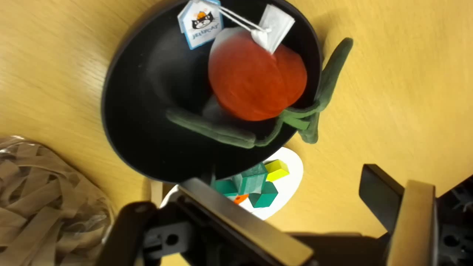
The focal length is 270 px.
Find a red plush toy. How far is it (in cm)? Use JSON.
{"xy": [258, 78], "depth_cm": 20.0}
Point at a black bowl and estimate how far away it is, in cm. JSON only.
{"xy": [156, 80], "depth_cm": 23.7}
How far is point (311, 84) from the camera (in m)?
0.229
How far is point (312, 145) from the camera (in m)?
0.399
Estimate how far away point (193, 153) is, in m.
0.275
